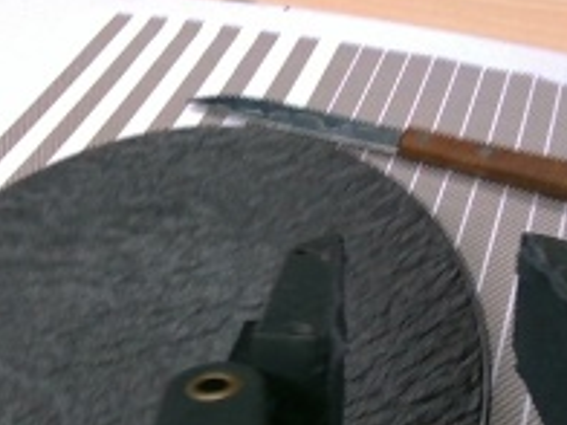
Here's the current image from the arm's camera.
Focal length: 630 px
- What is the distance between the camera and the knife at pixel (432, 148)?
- approximately 10.4 in
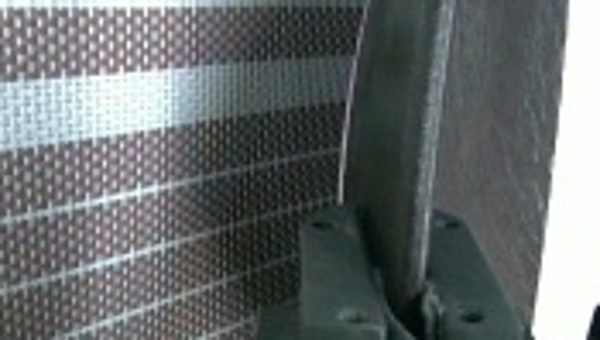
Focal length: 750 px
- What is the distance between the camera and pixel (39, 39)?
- approximately 4.9 in
